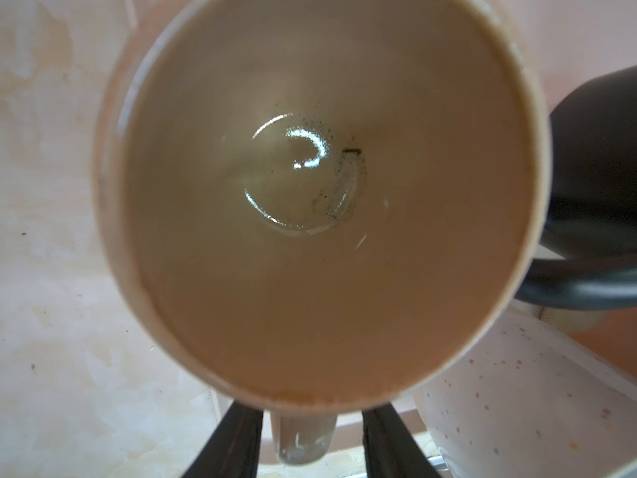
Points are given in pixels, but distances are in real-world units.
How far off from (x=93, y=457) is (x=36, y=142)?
17.3 centimetres

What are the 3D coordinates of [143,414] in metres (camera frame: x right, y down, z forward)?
(-0.106, 0.098, 0.160)

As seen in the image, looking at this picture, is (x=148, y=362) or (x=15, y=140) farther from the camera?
(x=148, y=362)

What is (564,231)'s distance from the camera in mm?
109

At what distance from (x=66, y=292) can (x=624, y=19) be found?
1.026 ft

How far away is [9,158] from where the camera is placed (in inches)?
4.37

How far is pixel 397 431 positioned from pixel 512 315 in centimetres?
11.6

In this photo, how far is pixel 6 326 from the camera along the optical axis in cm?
13.1

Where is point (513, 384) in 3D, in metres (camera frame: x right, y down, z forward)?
(0.082, 0.057, 0.115)

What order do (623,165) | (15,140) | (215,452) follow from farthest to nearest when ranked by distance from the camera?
1. (15,140)
2. (623,165)
3. (215,452)

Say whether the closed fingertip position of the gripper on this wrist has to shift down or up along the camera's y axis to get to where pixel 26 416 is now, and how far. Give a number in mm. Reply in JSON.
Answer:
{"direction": "down", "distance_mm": 43}

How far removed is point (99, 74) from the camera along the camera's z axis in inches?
4.27

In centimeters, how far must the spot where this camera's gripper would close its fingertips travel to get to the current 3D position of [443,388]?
8.1

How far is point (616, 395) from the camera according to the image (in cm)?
10.1

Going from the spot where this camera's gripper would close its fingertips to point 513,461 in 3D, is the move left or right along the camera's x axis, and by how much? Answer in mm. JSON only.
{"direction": "right", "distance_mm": 75}

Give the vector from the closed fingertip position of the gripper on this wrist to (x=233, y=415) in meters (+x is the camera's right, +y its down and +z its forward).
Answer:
(-0.020, -0.005, -0.022)

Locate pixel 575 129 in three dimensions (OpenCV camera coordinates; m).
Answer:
(0.098, -0.039, 0.104)

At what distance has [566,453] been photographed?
3.66 inches

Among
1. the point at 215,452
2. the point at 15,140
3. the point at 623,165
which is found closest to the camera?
the point at 215,452

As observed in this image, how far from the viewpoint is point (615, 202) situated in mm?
91

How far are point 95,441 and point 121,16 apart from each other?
0.21 m

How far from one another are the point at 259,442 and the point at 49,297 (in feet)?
0.42

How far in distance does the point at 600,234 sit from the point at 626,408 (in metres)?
0.06

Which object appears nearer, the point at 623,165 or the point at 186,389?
the point at 623,165

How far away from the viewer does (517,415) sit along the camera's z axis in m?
0.11

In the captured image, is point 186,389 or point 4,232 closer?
point 4,232

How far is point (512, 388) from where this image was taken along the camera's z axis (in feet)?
0.38
